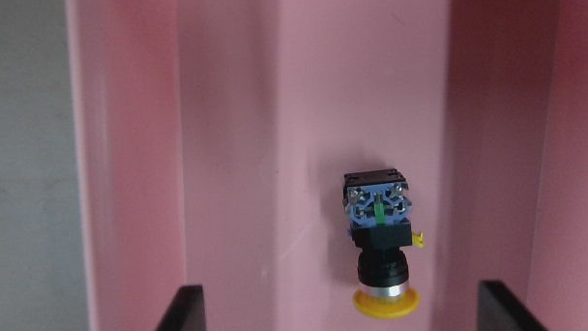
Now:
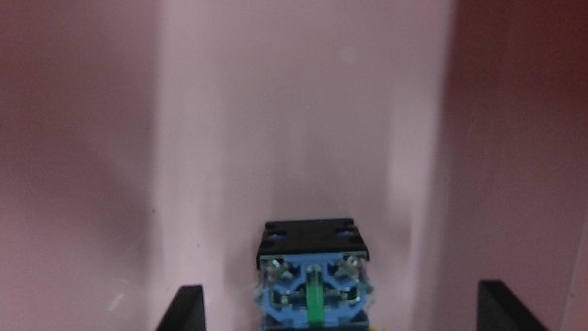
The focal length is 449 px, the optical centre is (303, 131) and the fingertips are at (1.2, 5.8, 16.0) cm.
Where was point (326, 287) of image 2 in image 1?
[384, 203]
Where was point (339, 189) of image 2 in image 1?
[387, 151]
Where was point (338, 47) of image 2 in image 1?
[382, 68]
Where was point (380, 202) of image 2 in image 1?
[412, 158]
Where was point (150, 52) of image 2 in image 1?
[273, 81]
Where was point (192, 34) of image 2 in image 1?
[297, 68]
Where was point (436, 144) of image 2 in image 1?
[444, 122]
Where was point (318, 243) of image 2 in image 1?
[379, 179]
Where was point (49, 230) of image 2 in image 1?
[217, 187]
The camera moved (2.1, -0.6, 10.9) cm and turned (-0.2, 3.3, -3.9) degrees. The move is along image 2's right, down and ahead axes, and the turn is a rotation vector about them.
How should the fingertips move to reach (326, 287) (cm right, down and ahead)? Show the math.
In image 1: (384, 203)
Lens distortion: small
With the camera's turn undone = (384, 203) rotated by (0.2, -3.3, 3.9) degrees = (353, 205)
Disparity in y = 205 − 287 = -82 px
Pixels from centre = 205 − 131 = 74 px
Depth = (focal length × move down − pixels from centre × move ahead) / disparity = (449 × (-0.6) − 74 × 10.9) / (-82) = (-269.4 − 806.6) / (-82) = -1076 / (-82) = 13.1 cm
Right of the camera = (x − centre x) × depth / focal length = (326 − 303) × 13.1 / 449 = 0.7 cm
Down from the camera = (y − centre y) × depth / focal length = (287 − 131) × 13.1 / 449 = 4.6 cm
From the fingertips = (right, down, depth) − fingertips = (0.7, 4.6, 13.1) − (1.2, 5.8, 16.0) = (-0.5, -1.2, -2.9) cm
Between the fingers? maybe
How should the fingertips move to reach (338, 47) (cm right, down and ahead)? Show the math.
In image 1: (382, 68)
Lens distortion: small
With the camera's turn undone = (382, 68) rotated by (0.2, -3.3, 3.9) degrees = (360, 72)
Disparity in y = 72 − 47 = 25 px
Pixels from centre = 72 − 131 = -59 px
Depth = (focal length × move down − pixels from centre × move ahead) / disparity = (449 × (-0.6) − (-59) × 10.9) / 25 = (-269.4 − (-643.1)) / 25 = 373.7 / 25 = 14.9 cm
Right of the camera = (x − centre x) × depth / focal length = (338 − 303) × 14.9 / 449 = 1.2 cm
Down from the camera = (y − centre y) × depth / focal length = (47 − 131) × 14.9 / 449 = -2.8 cm
From the fingertips = (right, down, depth) − fingertips = (1.2, -2.8, 14.9) − (1.2, 5.8, 16.0) = (0.0, -8.6, -1.1) cm
Between the fingers? no
